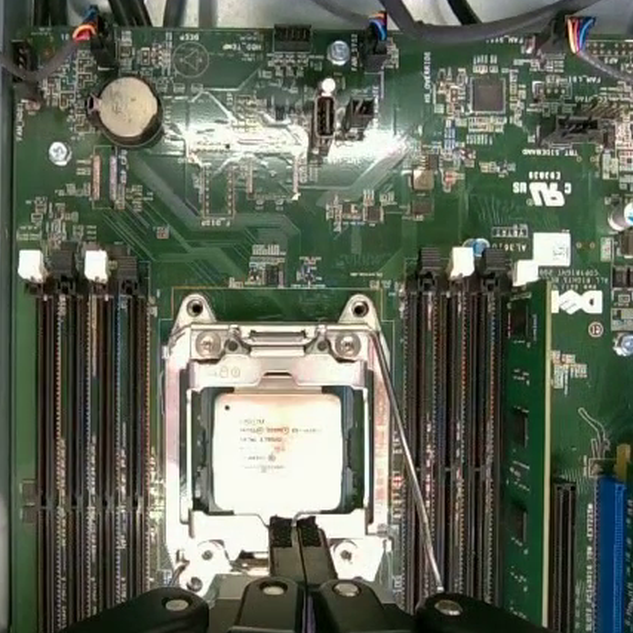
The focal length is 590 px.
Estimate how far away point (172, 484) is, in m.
0.20
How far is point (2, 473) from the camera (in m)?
0.20
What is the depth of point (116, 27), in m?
0.20
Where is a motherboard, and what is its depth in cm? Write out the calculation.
Pixel: (286, 224)
Edge pixels: (377, 583), (379, 30)
Apparent span = √((379 − 377)² + (583 − 30)²) = 553 px
Physical span ≈ 18.4 cm
Distance = focal length × physical span ÷ apparent span = 590 × 18.4 ÷ 553 = 19.6 cm
